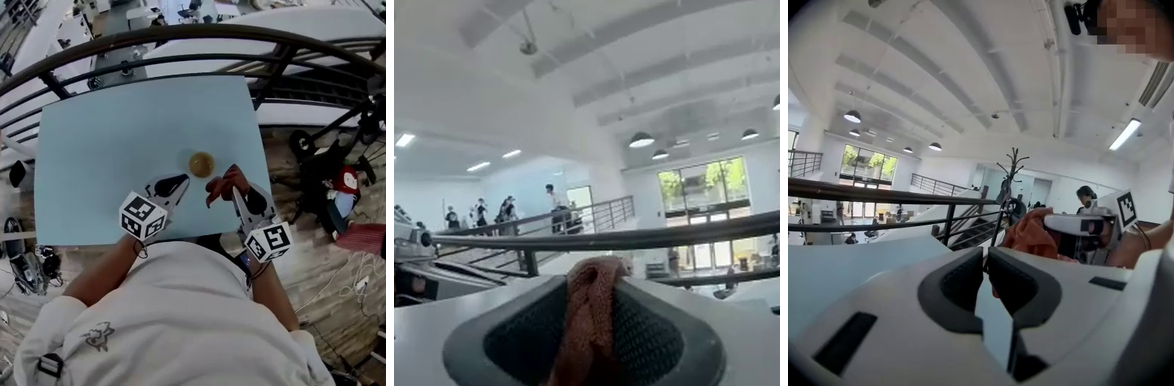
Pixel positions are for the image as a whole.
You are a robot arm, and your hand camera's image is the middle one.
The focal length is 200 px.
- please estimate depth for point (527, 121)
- Looks like 3519 millimeters.
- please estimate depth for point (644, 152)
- Looks like 6827 millimeters.
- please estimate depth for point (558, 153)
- Looks like 4312 millimeters.
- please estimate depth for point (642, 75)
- Looks like 4038 millimeters.
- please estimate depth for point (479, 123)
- Looks like 2650 millimeters.
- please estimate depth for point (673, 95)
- Looks like 4917 millimeters.
